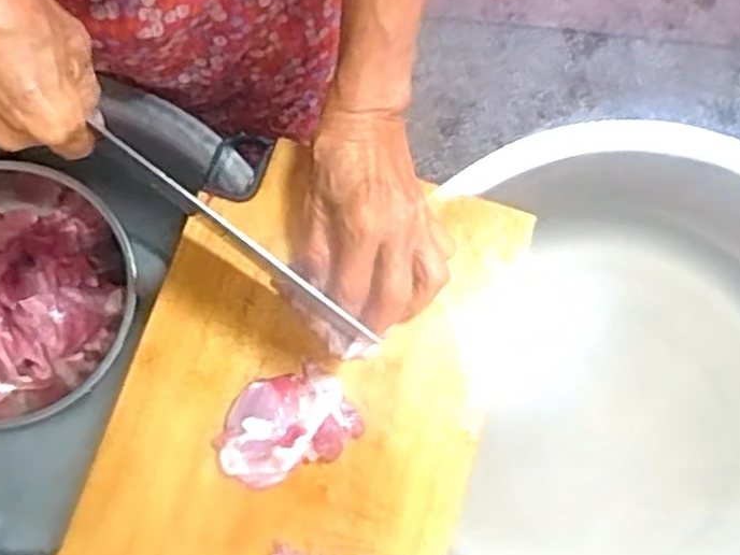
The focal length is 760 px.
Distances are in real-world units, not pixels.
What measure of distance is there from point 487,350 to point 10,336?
1.242 feet

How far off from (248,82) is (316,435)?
28.4 centimetres

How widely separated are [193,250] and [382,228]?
14.2 centimetres

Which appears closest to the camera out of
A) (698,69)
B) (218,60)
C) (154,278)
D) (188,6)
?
(188,6)

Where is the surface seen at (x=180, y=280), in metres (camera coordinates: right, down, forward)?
(-0.125, 0.002, 0.502)

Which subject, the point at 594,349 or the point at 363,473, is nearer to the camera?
the point at 363,473

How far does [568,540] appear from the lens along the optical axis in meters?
0.58

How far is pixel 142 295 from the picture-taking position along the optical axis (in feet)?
2.03

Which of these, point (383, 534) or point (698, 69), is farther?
point (698, 69)

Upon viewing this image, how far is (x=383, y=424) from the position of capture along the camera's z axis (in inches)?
19.34

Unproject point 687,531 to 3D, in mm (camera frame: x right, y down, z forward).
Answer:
(244, 195, 579)

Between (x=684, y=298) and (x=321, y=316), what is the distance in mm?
328

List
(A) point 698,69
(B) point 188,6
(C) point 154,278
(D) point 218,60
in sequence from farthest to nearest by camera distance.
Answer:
(A) point 698,69, (C) point 154,278, (D) point 218,60, (B) point 188,6

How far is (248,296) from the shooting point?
0.50m

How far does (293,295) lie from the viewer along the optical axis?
493 mm

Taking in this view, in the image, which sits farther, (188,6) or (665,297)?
(665,297)

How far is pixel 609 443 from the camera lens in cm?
61.2

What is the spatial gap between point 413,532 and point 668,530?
9.14 inches

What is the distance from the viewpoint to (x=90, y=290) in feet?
1.98

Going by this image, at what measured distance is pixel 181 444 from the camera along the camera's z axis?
48.3 centimetres

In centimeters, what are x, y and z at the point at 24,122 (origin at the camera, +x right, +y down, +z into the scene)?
(-16.2, -7.3, 35.4)

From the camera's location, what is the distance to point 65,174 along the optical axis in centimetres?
60.4

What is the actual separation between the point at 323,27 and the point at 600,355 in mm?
348
